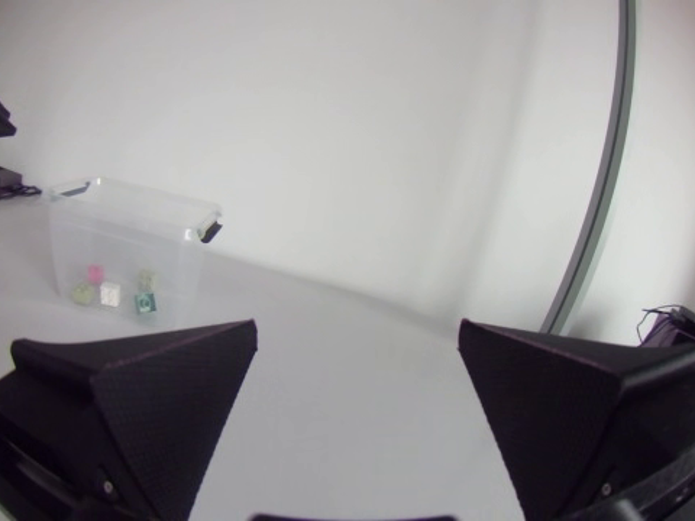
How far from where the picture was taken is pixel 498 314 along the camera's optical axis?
0.893 m

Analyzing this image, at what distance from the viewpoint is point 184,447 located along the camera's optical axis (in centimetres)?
6.6

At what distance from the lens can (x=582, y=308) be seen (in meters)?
0.905

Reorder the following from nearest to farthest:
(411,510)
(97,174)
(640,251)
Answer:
(411,510) < (97,174) < (640,251)

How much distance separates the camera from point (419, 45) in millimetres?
673

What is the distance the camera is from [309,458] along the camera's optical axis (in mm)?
318

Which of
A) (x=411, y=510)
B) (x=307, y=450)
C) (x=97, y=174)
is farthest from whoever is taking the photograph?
(x=97, y=174)

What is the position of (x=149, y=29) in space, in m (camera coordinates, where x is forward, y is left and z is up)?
(0.628, 0.568, 0.634)

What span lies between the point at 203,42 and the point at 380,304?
2.702 feet

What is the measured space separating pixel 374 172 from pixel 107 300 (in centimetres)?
62.8

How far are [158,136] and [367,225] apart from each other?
60.7cm

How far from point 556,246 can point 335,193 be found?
66.1 centimetres

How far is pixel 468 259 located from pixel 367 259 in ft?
0.894

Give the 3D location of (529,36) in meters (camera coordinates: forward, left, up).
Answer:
(0.650, -0.497, 0.614)

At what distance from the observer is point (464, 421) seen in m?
0.437

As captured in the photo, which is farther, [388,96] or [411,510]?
[388,96]

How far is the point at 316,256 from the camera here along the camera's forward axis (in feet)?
2.729

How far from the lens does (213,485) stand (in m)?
0.243

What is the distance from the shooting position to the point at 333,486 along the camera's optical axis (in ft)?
0.938

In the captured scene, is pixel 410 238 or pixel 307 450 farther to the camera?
pixel 410 238

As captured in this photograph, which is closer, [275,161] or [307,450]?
[307,450]

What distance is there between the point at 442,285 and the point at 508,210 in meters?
0.274

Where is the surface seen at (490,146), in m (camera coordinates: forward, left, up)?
(0.750, -0.363, 0.288)
